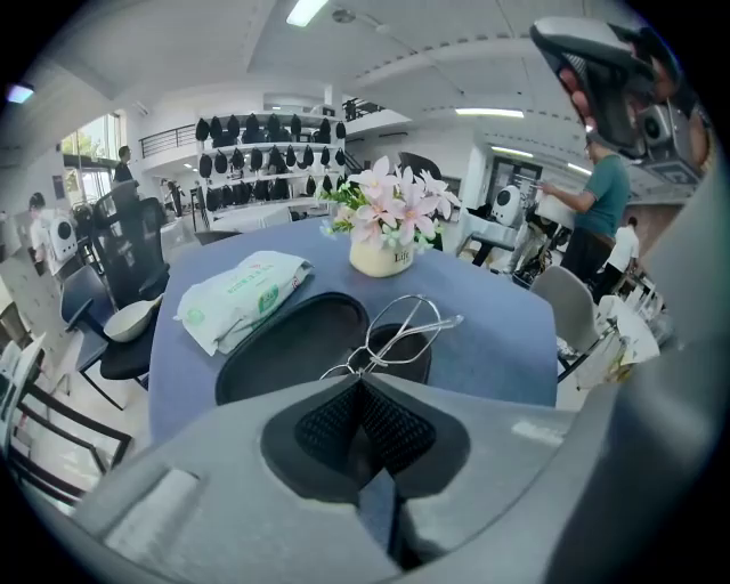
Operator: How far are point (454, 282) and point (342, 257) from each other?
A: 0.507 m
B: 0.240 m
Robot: B
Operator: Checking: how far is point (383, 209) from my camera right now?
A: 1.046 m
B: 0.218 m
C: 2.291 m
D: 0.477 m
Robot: B
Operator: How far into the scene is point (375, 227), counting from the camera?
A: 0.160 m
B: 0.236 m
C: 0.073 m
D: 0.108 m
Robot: B
